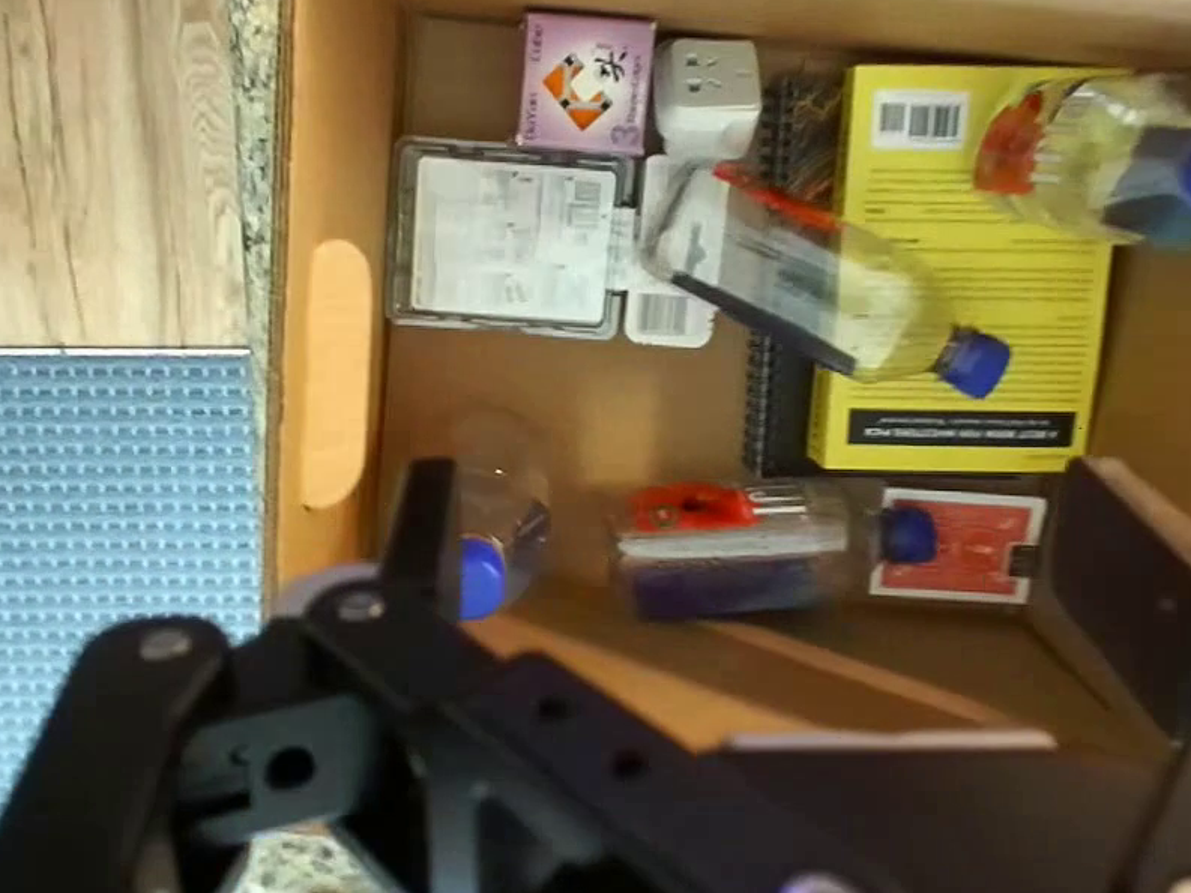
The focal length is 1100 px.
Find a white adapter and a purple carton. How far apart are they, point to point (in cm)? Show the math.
White adapter: pixel (703, 66), depth: about 54.2 cm
Purple carton: pixel (589, 51), depth: about 51.9 cm
Difference in the image plane: about 5.7 cm
Depth difference = 54.2 - 51.9 = 2.3 cm
Distance = sqrt(difference in the image plane^2 + depth difference^2) = sqrt(5.7^2 + 2.3^2) = 6.1 cm
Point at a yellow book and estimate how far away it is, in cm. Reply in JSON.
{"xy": [1023, 272], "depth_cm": 56.9}
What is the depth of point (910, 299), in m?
0.563
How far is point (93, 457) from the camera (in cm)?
153.7
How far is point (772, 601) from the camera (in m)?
0.617
